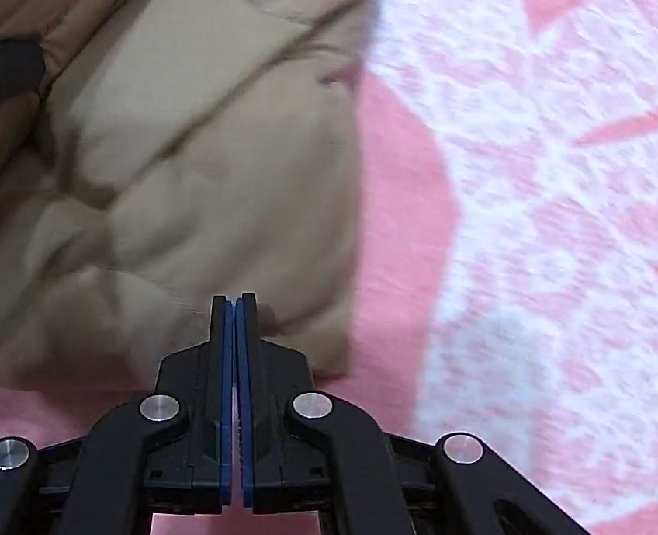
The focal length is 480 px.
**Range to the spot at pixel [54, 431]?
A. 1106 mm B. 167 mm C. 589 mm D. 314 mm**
B. 167 mm

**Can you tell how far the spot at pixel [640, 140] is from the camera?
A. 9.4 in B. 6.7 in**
B. 6.7 in

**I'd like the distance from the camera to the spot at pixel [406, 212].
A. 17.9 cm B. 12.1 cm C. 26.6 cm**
A. 17.9 cm

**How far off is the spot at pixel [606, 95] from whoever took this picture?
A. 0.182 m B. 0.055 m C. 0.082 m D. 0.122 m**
A. 0.182 m

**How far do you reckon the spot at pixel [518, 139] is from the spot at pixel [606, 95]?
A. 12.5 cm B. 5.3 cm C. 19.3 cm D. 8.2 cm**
B. 5.3 cm

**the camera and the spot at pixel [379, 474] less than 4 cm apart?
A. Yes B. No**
B. No

